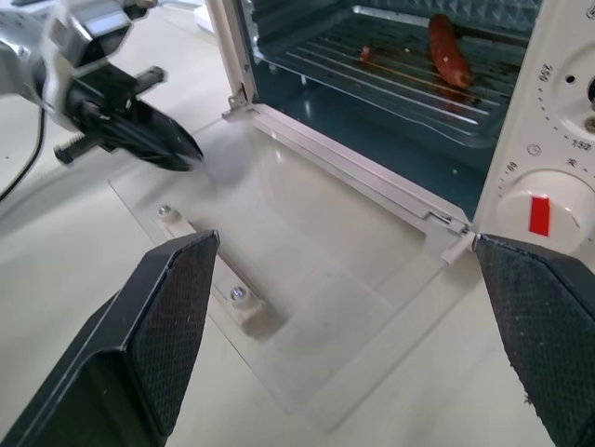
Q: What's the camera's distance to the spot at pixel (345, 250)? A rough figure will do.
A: About 27cm
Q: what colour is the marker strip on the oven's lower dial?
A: red
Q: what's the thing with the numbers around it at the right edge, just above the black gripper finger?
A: a control knob
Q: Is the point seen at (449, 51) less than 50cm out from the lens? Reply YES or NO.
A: YES
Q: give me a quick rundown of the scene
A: A toaster oven sits on a white surface with its glass door folded down, and a reddish-brown sausage-like item rests on the ribbed tray inside. Two dark gripper fingers frame the bottom of the view. Another robot gripper, blurred, is over the door at the upper left.
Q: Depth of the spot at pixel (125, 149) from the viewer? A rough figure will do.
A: About 30cm
